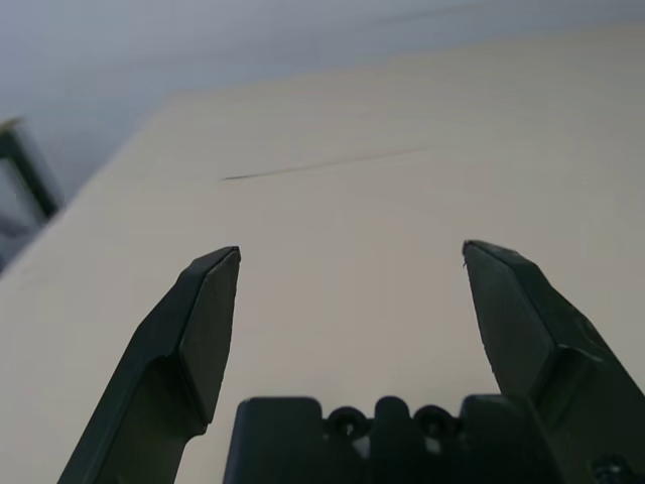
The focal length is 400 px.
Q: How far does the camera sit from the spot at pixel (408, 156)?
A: 436 mm
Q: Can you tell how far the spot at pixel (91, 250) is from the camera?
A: 348 mm
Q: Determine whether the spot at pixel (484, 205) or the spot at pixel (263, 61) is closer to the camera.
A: the spot at pixel (484, 205)
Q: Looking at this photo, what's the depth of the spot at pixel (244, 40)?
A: 915 mm
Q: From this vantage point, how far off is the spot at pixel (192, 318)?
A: 88 mm
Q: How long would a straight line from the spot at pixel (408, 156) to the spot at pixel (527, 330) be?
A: 372 mm
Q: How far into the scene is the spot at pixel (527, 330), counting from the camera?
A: 85 mm
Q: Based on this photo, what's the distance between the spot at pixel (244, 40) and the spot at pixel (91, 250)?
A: 741 mm
